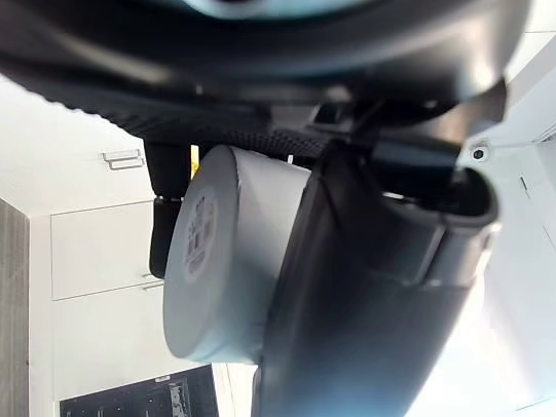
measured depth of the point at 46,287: 58 in.
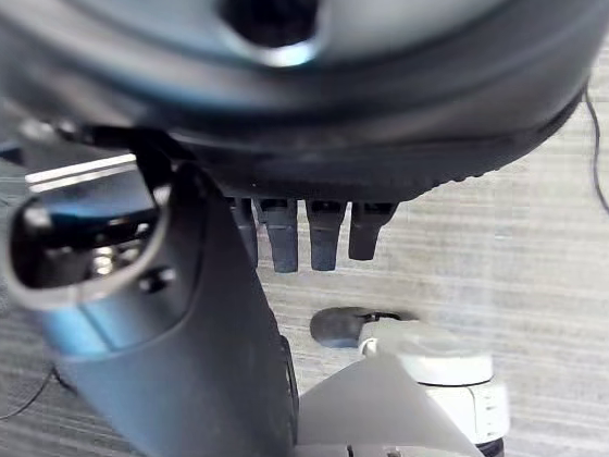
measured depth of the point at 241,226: 5 in.
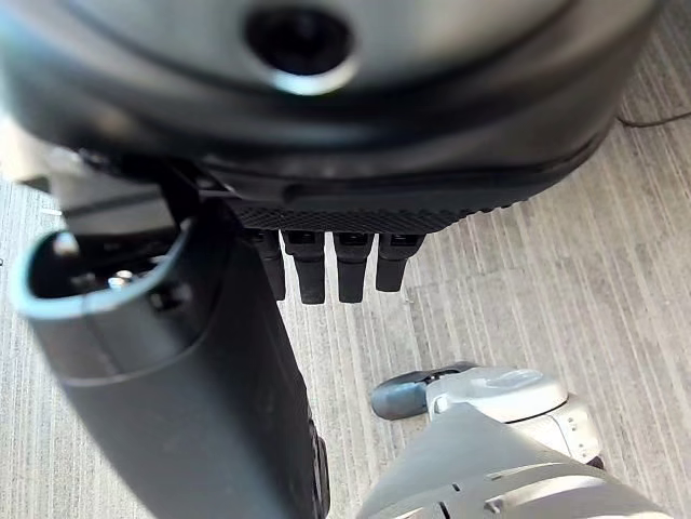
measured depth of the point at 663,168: 24 in.
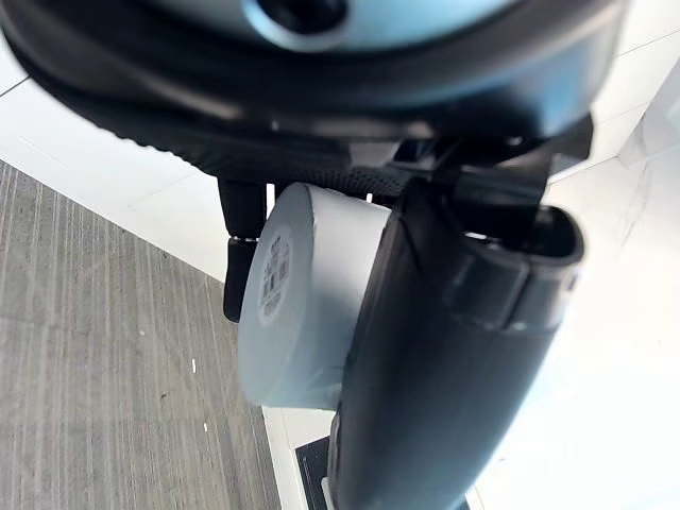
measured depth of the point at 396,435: 3 in.
